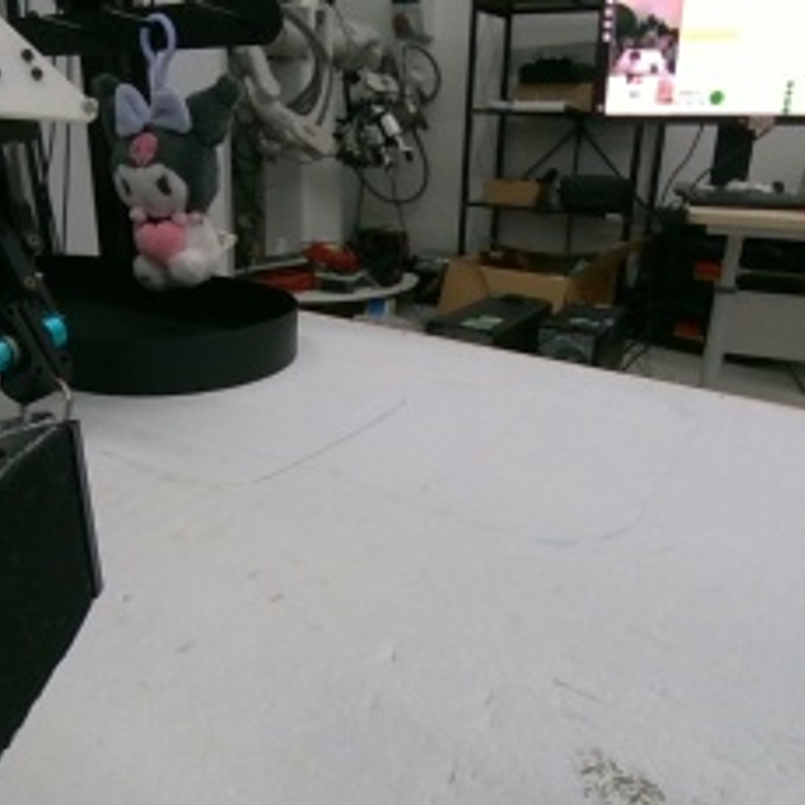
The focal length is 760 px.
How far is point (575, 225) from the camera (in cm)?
300.0
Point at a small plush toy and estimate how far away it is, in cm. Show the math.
Position in the image: (166, 131)
Edges: (160, 54), (205, 277)
Span in the image = √((205 - 160)² + (277 - 54)²) = 227 px
True span ≈ 13.1 cm
Distance = focal length × true span / span in the image = 760 × 13.1 / 227 = 43.9 cm
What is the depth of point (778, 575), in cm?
24.1
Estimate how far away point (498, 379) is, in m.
0.420
